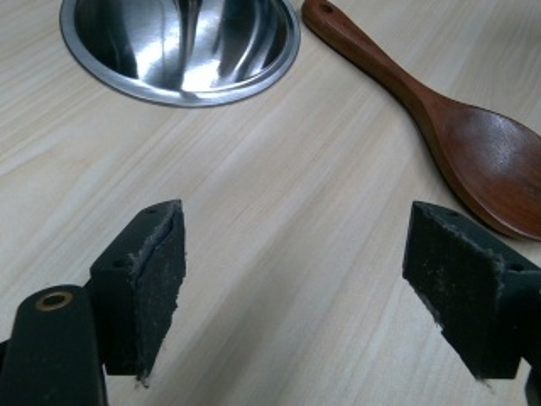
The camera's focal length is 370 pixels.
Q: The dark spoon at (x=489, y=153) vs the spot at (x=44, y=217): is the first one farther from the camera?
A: Yes.
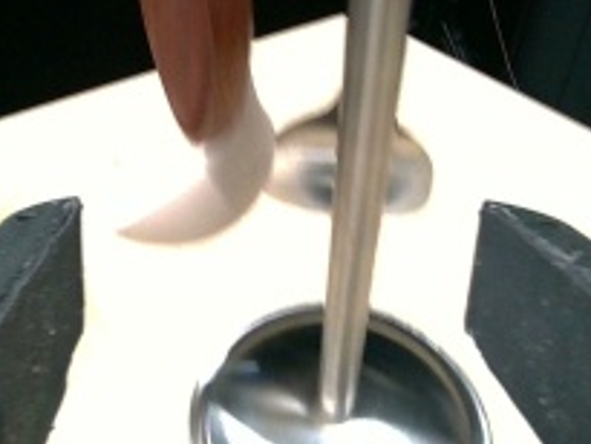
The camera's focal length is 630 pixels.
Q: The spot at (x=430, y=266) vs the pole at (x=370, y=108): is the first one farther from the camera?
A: Yes.
